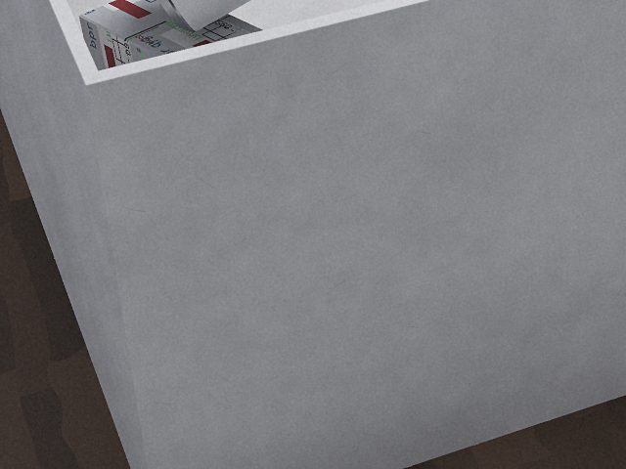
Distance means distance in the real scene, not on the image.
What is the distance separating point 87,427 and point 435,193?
194 millimetres

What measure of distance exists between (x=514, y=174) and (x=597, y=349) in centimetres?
11.5

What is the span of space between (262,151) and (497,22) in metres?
0.076

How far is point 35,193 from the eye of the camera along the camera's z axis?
2.114 feet

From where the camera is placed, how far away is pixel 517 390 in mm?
554

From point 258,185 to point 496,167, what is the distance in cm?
8.1

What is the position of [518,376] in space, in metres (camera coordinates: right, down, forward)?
(0.076, 0.053, 0.548)

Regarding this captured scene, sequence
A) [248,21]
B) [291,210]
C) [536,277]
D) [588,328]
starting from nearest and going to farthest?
1. [291,210]
2. [536,277]
3. [588,328]
4. [248,21]

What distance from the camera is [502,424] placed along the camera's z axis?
1.858 feet

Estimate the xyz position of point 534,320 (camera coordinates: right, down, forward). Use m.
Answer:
(0.079, 0.031, 0.527)

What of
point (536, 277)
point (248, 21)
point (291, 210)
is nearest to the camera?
point (291, 210)

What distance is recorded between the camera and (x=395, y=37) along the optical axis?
1.342 feet

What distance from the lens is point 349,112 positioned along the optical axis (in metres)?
0.423

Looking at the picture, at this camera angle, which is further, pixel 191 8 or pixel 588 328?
pixel 191 8

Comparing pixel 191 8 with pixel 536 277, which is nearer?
pixel 536 277

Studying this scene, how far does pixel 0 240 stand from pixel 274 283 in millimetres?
226

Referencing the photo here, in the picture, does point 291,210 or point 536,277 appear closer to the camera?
point 291,210

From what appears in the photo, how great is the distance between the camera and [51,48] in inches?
17.07

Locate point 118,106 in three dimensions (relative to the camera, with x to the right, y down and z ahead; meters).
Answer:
(-0.051, -0.034, 0.390)

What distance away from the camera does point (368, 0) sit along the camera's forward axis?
76.3 centimetres

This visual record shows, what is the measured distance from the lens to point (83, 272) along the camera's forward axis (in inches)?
20.81

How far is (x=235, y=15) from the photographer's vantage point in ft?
2.478

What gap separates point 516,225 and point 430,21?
0.331 feet
